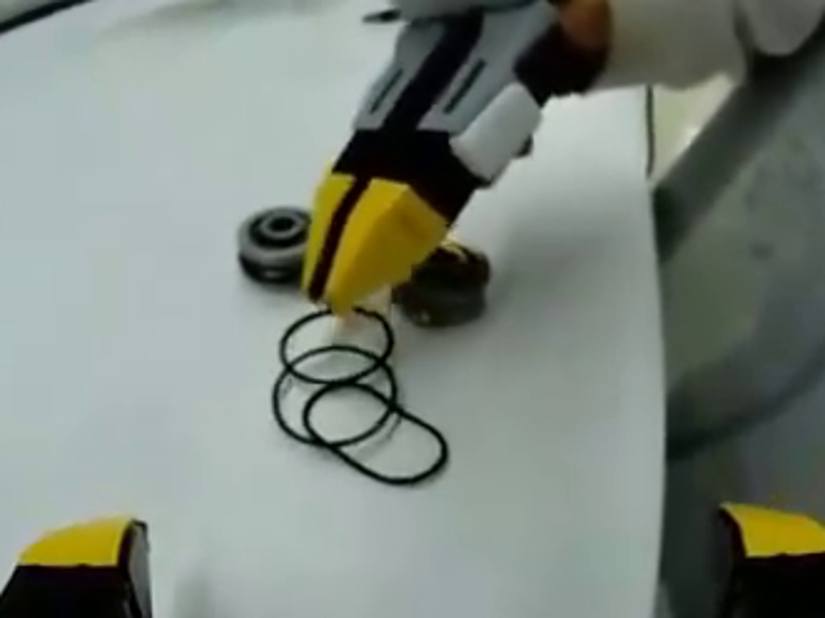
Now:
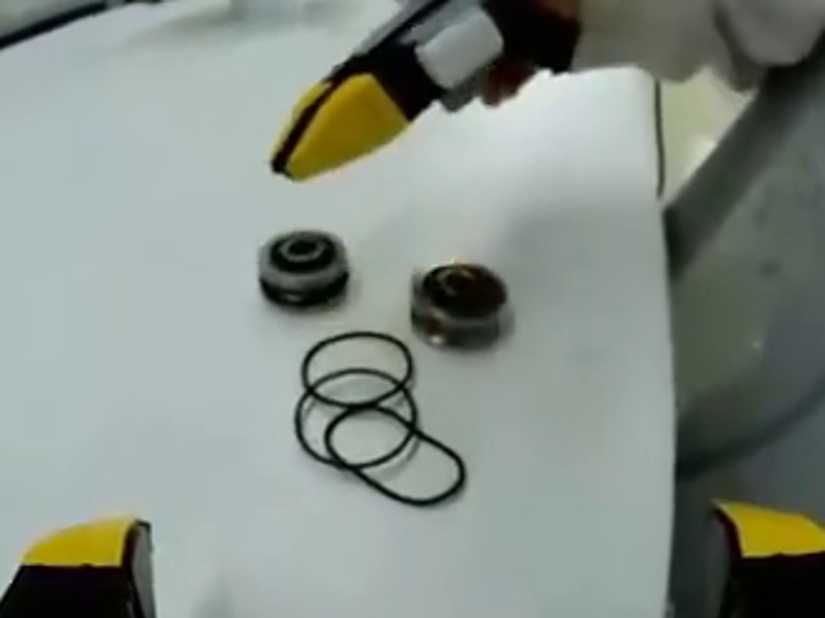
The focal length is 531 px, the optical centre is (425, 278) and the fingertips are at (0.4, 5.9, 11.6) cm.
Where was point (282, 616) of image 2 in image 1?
[264, 601]
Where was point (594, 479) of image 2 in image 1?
[581, 459]
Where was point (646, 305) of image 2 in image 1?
[635, 285]
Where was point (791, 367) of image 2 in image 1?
[785, 343]
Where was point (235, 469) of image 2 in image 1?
[214, 450]
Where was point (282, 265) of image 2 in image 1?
[262, 242]
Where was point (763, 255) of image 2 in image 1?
[755, 237]
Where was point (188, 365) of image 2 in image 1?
[167, 345]
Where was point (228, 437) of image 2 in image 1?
[210, 420]
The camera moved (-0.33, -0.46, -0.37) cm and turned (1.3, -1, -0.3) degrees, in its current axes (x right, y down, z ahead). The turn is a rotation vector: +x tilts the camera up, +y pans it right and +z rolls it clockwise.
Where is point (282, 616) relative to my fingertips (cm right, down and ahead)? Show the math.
Match in image 1: (264, 601)
Lens distortion: too large to triangulate
Depth by eye: about 12.7 cm
Right of the camera: about -4.1 cm
Down from the camera: about 9.8 cm
From the fingertips = (right, down, depth) - fingertips = (-4.1, 9.8, 12.7) - (0.4, 5.9, 11.6) = (-4.5, 3.9, 1.1) cm
Between the fingers? no
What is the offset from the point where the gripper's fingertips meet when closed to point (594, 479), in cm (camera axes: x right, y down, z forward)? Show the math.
Match in image 1: (581, 459)
Lens distortion: too large to triangulate
Depth by eye: about 17.3 cm
Right of the camera: about 6.0 cm
Down from the camera: about 7.2 cm
From the fingertips = (right, down, depth) - fingertips = (6.0, 7.2, 17.3) - (0.4, 5.9, 11.6) = (5.6, 1.3, 5.7) cm
Between the fingers? no
